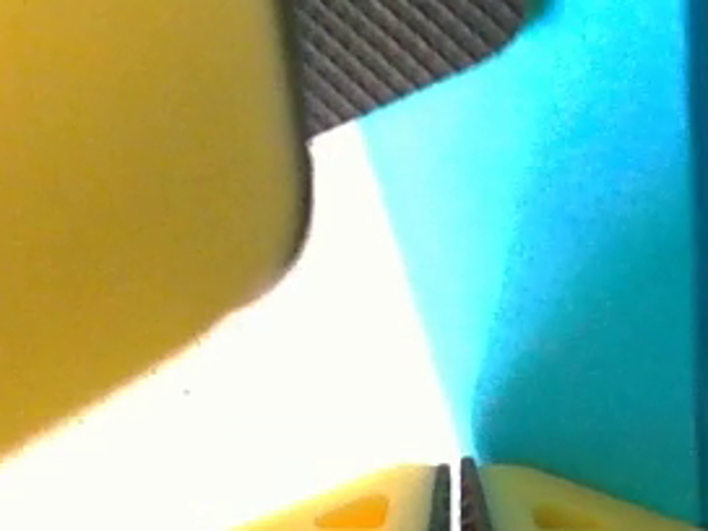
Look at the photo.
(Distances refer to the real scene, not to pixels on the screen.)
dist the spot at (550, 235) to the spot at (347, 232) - 3 cm
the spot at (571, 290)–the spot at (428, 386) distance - 3 cm
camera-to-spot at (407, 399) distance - 11 cm
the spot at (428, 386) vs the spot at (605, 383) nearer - the spot at (605, 383)
